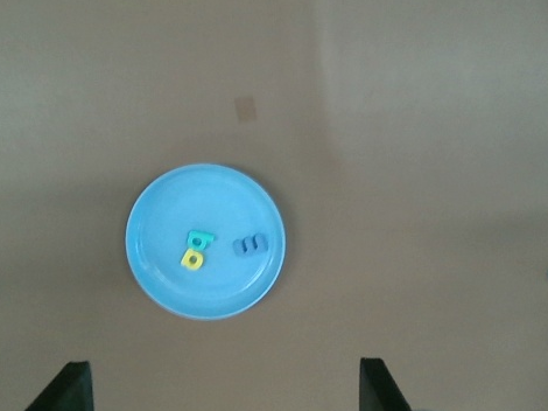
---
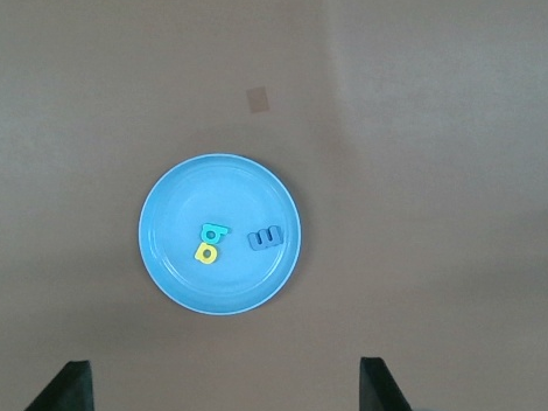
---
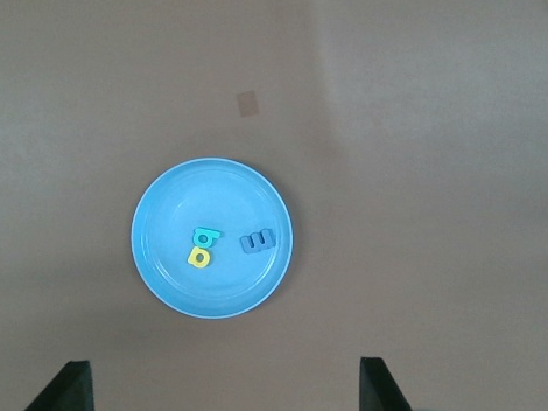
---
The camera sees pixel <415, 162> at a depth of 0.57m.
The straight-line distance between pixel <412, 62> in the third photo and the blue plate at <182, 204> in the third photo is 0.33m.
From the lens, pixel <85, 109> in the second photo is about 0.56m away.
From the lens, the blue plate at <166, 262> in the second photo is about 0.56m away.
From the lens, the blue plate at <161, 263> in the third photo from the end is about 0.58m away.
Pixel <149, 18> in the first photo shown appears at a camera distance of 0.53m.
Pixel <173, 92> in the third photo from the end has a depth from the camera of 0.55m.
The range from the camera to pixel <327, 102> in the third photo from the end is 0.55m.
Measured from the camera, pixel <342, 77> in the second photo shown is 0.55m away.
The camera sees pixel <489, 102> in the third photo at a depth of 0.56m.
